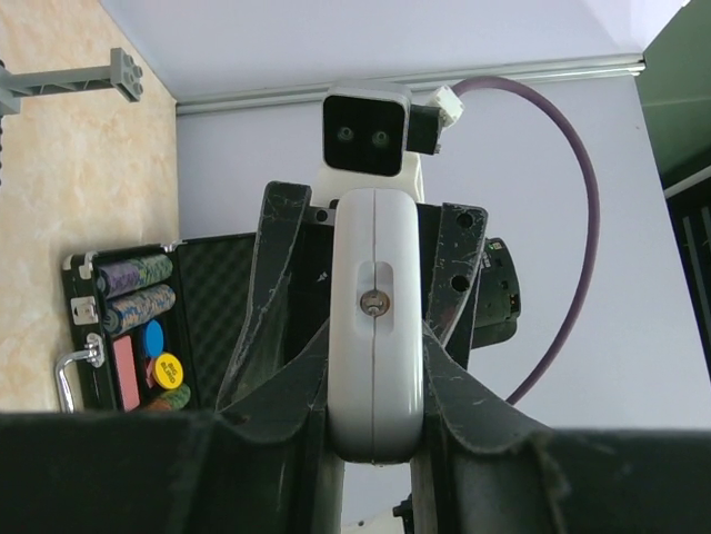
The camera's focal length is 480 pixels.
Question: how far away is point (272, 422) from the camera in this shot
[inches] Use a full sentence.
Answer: In camera coordinates, point (272, 422) has a depth of 3.0 inches.

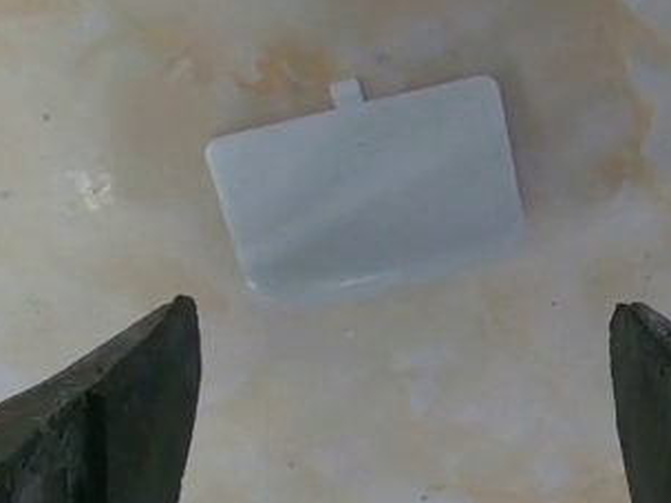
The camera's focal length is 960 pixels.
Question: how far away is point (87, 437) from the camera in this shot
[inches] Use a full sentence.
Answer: In camera coordinates, point (87, 437) has a depth of 4.0 inches.

